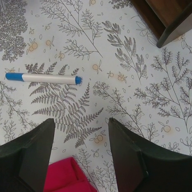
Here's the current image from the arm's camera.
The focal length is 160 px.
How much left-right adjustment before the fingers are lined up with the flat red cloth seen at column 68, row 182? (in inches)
left 0.7 in
